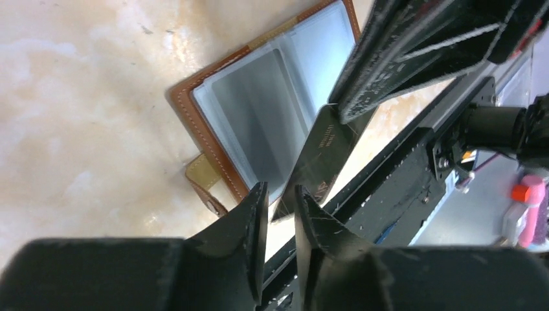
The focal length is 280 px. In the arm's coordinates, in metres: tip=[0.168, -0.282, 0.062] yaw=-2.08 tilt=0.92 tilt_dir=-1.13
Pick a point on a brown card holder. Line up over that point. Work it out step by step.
Brown card holder: pixel (210, 168)
Going straight down, the gripper lands at: (241, 176)
Error right in the picture ≈ -0.018 m
Error up in the picture ≈ 0.007 m
Picture right, in the arm's axes = (cos(yaw), sin(yaw)) = (cos(-2.08), sin(-2.08)) = (-0.487, -0.873)
Picture up, in the arm's axes = (-sin(yaw), cos(yaw)) = (0.873, -0.487)
Move = error right × picture right + error up × picture up = -0.018 × (-0.487, -0.873) + 0.007 × (0.873, -0.487) = (0.015, 0.012) m
Target = tip + move = (0.168, -0.282) + (0.015, 0.012) = (0.183, -0.270) m
Distance to move = √(0.015² + 0.012²) = 0.019 m
Lined up before the move (within 0.02 m)? 0.019 < 0.02, so yes
